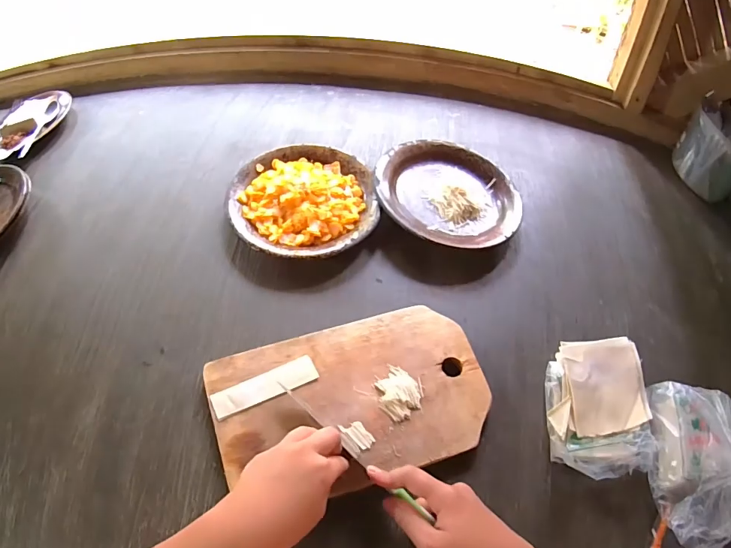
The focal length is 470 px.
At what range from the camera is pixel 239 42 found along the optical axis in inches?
28.66

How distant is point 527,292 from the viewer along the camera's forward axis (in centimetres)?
53.6

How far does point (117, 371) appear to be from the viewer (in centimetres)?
43.8

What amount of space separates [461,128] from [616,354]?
415 mm

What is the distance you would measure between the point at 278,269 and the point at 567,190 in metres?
0.447

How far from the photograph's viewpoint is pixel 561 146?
2.358 feet

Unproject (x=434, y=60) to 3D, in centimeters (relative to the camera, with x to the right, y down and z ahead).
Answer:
(12.8, -37.0, 73.9)

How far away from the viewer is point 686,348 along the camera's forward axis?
0.522 m

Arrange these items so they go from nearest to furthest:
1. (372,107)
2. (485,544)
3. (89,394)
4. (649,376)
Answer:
(485,544)
(89,394)
(649,376)
(372,107)

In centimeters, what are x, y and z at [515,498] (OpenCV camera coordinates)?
(15.3, 21.1, 40.0)

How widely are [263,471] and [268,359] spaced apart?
147 millimetres

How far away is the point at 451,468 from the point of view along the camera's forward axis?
41.1 centimetres

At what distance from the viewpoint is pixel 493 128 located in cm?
71.8

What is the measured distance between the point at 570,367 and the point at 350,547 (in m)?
0.292

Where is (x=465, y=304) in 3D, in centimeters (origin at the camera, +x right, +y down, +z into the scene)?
(11.4, 3.2, 51.8)

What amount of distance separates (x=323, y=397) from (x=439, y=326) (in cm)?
14.3

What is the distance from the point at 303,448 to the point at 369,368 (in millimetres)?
134

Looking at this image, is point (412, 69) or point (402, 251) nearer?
point (402, 251)

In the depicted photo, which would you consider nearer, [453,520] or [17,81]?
[453,520]

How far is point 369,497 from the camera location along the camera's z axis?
38.5 cm

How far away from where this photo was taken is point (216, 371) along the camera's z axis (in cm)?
43.1

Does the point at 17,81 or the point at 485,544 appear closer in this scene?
the point at 485,544

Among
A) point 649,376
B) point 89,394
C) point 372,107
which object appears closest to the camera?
point 89,394
